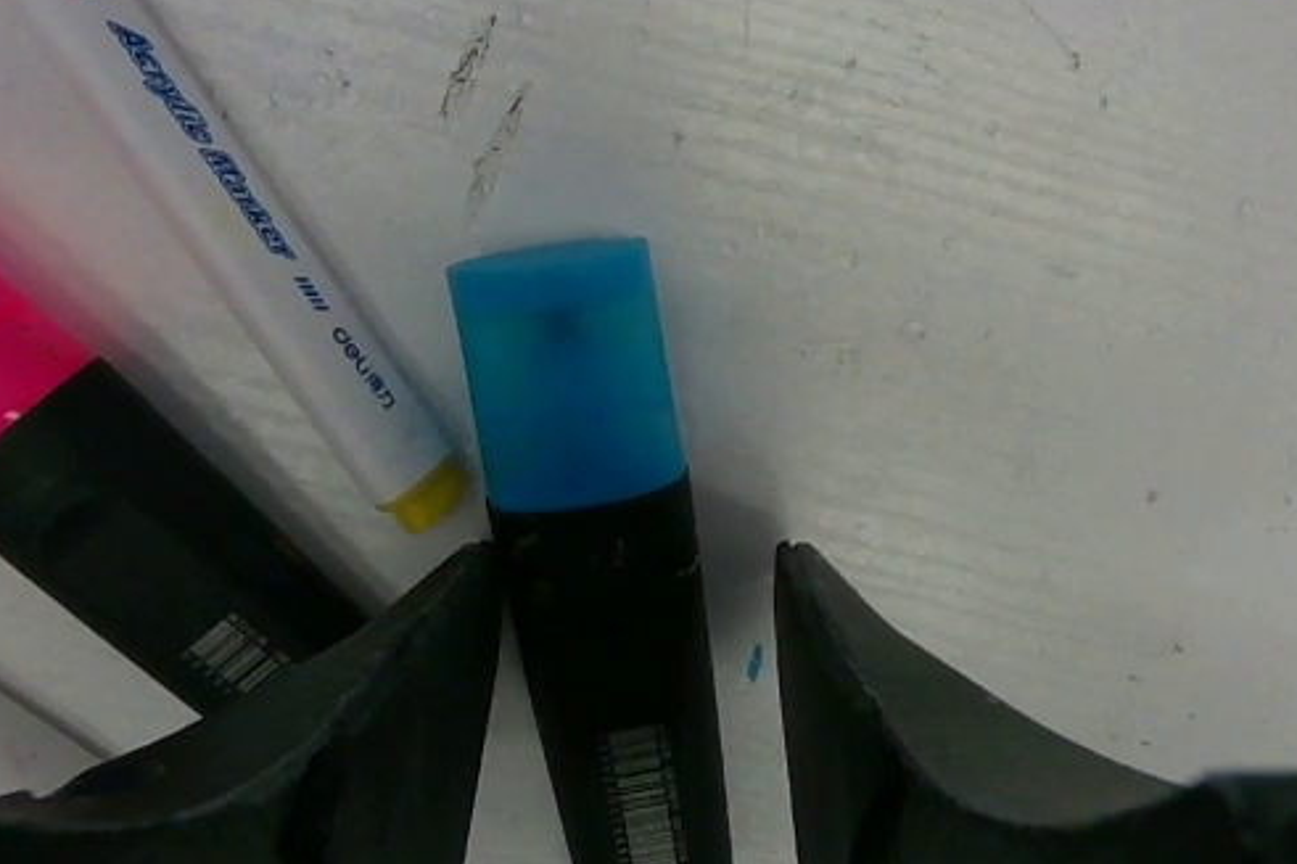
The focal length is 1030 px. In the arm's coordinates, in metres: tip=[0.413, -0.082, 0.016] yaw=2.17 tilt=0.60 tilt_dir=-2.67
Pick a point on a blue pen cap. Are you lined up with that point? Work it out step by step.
Blue pen cap: at (561, 326)
Where the gripper would land, going straight down: (651, 563)
Offset right in the image ~ -0.011 m
Offset up in the image ~ 0.037 m
Image right, in the arm's axes = (cos(yaw), sin(yaw)) = (cos(2.17), sin(2.17)) = (-0.564, 0.826)
Image up, in the arm's axes = (-sin(yaw), cos(yaw)) = (-0.826, -0.564)
Move = offset right * image right + offset up * image up = -0.011 * (-0.564, 0.826) + 0.037 * (-0.826, -0.564) = (-0.024, -0.030) m
Target = tip + move = (0.413, -0.082) + (-0.024, -0.030) = (0.389, -0.112) m
Distance to move = sqrt((-0.024)**2 + (-0.030)**2) = 0.038 m
Lined up (within 0.02 m)? 0.038 >= 0.02, so no
